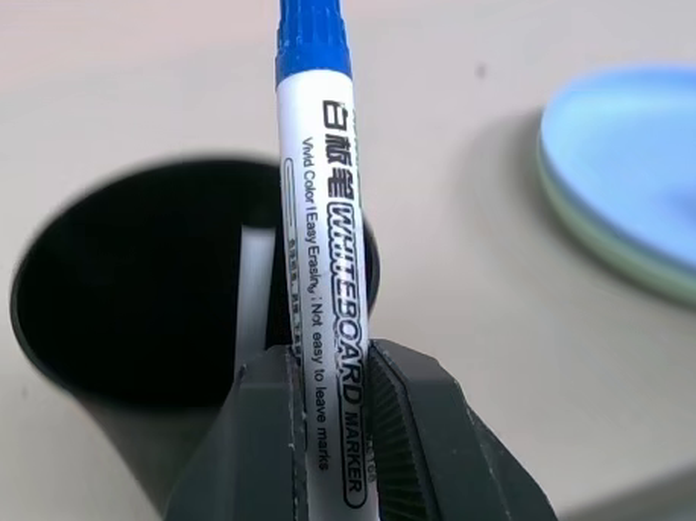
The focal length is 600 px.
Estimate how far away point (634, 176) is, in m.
0.309
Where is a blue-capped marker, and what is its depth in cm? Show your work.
Location: (319, 249)
Edge pixels: (291, 312), (367, 307)
Apparent span = sqrt((367 - 291)^2 + (312 - 307)^2) = 76 px
Real span ≈ 1.3 cm
Distance from the camera = focal length * real span / apparent span = 600 * 1.3 / 76 = 10.3 cm
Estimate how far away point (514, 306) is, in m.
0.266
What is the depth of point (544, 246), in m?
0.290
